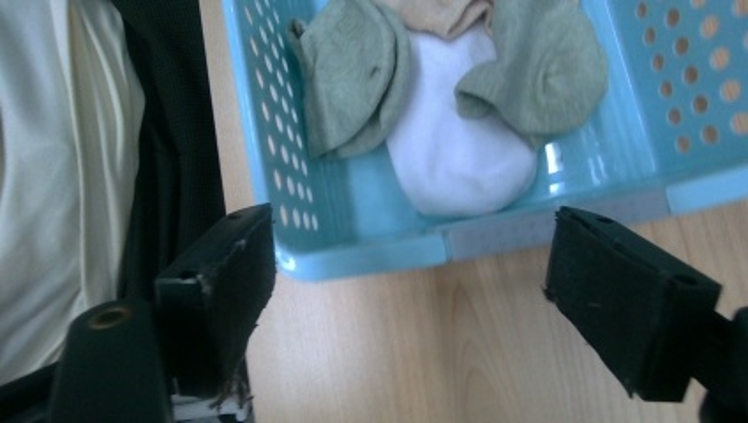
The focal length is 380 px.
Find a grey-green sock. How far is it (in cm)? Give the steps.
Pixel: (540, 85)
Endpoints: (495, 48), (600, 96)
Apparent span = sqrt((600 - 495)^2 + (96 - 48)^2) = 115 px
True span ≈ 5.6 cm
Depth = focal length * true span / apparent span = 380 * 5.6 / 115 = 18.5 cm
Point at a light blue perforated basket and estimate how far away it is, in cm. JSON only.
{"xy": [653, 163], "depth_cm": 21.3}
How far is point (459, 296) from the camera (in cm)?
21.6
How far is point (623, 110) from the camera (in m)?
0.218
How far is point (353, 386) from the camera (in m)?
0.215
